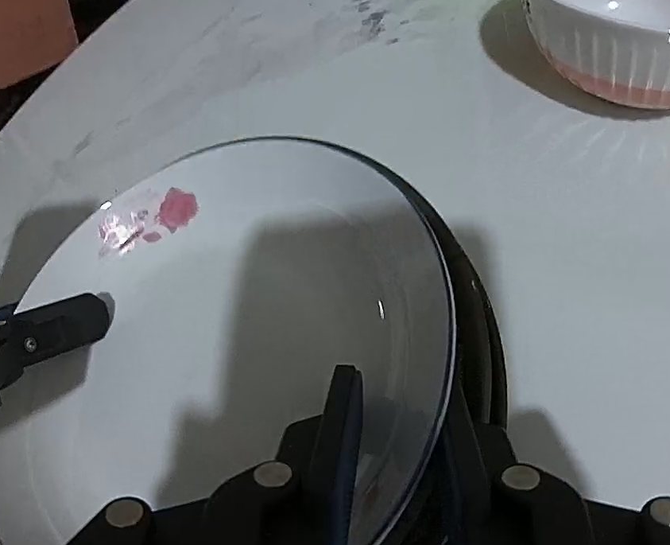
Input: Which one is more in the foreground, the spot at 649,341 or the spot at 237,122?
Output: The spot at 649,341 sits closer.
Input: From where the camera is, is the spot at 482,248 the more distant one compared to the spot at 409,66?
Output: No.
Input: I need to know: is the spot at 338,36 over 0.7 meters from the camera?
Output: No.
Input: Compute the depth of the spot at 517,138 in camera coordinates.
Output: Somewhere near 0.194 meters.
